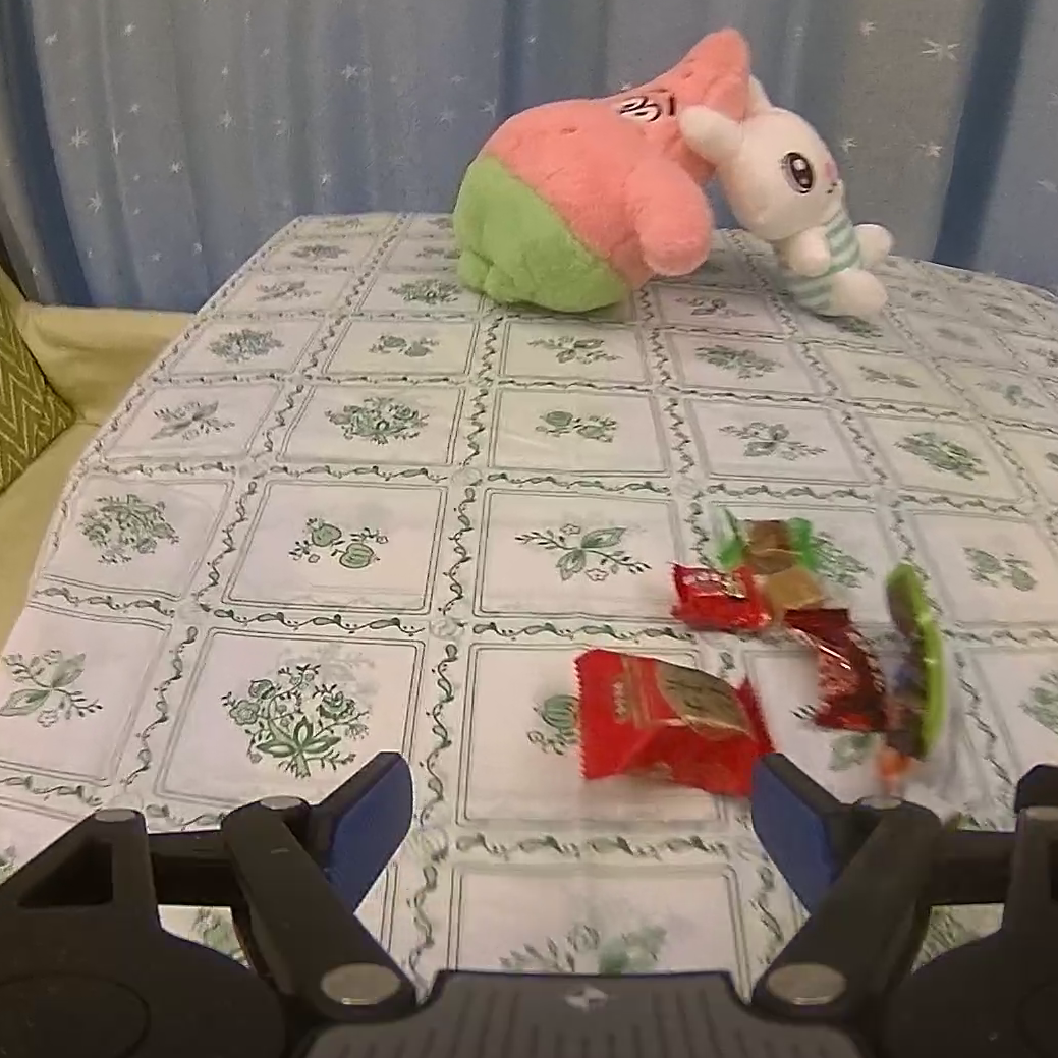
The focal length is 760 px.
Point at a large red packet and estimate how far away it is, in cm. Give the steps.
Position in the image: (665, 716)
Endpoints: (664, 779), (678, 665)
Apparent size = sqrt((678 - 664)^2 + (779 - 665)^2) = 115 px
Physical size: about 3.4 cm
Distance = focal length * physical size / apparent size = 760 * 3.4 / 115 = 22.5 cm
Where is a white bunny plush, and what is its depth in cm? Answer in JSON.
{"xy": [792, 200], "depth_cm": 43.0}
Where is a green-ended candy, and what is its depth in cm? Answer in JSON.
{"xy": [769, 544], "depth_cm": 30.2}
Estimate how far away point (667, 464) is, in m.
0.348
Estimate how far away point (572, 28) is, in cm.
65.8
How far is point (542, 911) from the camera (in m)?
0.199
